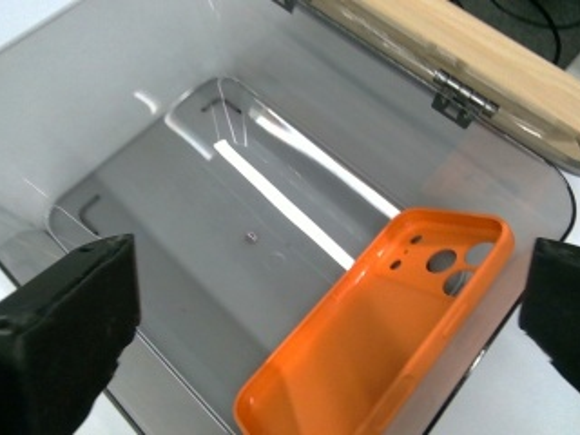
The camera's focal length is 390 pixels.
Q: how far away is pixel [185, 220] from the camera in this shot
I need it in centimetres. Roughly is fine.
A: 25 centimetres.
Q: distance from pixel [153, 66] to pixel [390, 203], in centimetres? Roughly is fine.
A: 17 centimetres.
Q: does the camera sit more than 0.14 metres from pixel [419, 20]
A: Yes.
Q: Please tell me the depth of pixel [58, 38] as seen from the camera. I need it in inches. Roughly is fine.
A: 7 inches.
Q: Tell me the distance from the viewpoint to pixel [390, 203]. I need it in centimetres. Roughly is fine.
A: 25 centimetres.
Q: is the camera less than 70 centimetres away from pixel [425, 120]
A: Yes.
